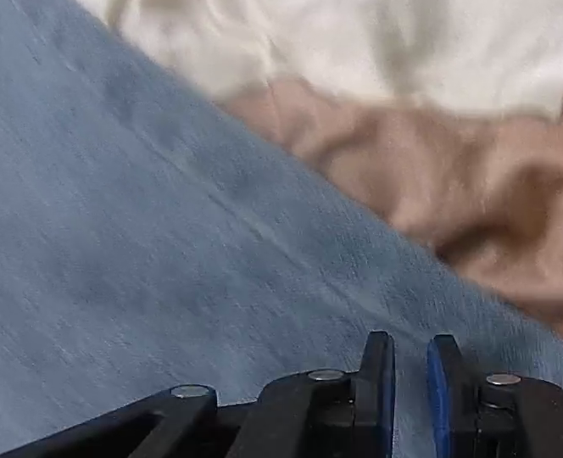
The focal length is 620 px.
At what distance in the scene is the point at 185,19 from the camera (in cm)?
24.0

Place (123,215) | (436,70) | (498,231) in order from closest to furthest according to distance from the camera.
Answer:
1. (498,231)
2. (436,70)
3. (123,215)

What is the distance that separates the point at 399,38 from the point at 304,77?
0.035 meters

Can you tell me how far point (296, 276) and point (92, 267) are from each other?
0.287 ft

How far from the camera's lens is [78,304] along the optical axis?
237mm

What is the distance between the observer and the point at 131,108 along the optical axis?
230 mm

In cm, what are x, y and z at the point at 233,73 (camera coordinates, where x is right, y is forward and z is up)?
(-1.8, 22.4, 5.5)

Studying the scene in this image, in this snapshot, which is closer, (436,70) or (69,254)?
(436,70)

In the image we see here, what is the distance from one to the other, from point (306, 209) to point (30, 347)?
138 millimetres

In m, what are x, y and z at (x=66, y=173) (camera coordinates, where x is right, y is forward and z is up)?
(-0.087, 0.244, 0.021)

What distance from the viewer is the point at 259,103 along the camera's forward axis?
0.697 feet

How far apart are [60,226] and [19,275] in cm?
3.3

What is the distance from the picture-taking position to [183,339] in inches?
8.37

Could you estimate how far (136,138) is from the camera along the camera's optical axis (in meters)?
0.227

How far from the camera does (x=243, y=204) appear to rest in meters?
0.201

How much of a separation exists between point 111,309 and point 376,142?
115mm

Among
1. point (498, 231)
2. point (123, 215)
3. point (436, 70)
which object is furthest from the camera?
point (123, 215)

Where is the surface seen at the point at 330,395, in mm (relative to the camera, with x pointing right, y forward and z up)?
(7, 98, -26)

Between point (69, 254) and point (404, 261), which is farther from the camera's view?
point (69, 254)

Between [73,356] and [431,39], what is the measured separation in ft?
0.577

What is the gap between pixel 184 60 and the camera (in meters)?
0.232

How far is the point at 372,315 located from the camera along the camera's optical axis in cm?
17.8

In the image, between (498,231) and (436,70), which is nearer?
(498,231)
